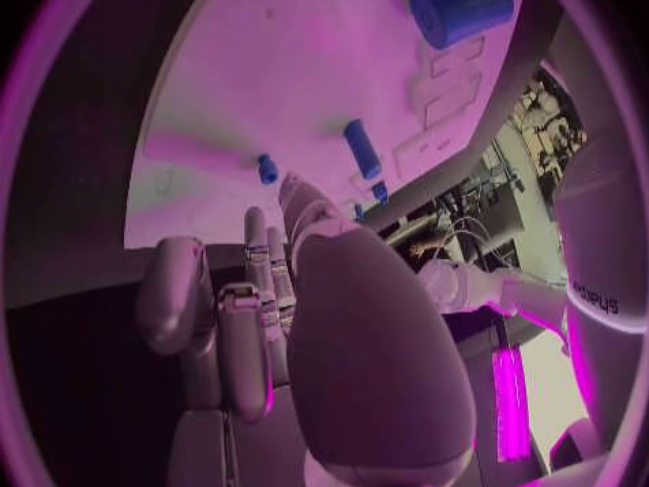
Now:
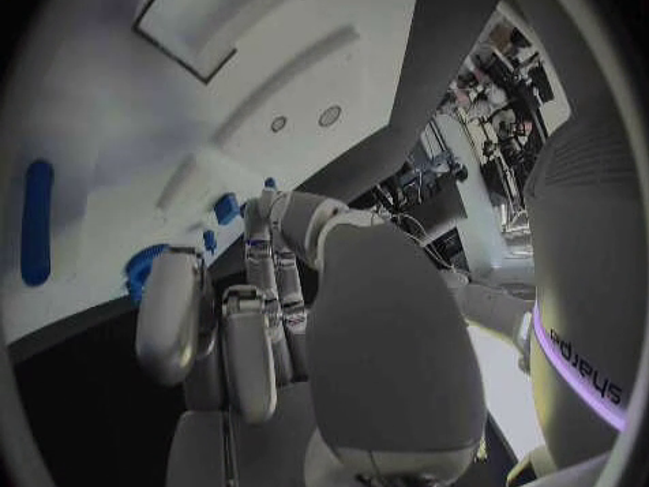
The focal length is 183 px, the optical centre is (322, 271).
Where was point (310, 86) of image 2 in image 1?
[442, 131]
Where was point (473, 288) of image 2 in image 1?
[528, 285]
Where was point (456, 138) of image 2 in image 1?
[513, 148]
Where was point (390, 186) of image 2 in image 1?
[455, 193]
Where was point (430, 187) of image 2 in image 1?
[488, 197]
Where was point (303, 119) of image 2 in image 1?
[432, 145]
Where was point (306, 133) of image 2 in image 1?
[429, 152]
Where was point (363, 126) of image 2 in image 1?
[453, 149]
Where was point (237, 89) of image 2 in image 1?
[417, 128]
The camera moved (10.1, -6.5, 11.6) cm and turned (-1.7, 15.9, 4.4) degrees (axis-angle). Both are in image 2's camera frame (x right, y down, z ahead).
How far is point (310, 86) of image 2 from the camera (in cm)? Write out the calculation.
Match in image 1: (442, 131)
Lens distortion: too large to triangulate
Estimated depth ~ 10.2 cm
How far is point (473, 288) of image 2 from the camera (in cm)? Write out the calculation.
Match in image 1: (528, 285)
Lens distortion: too large to triangulate
Estimated depth ~ 38.2 cm
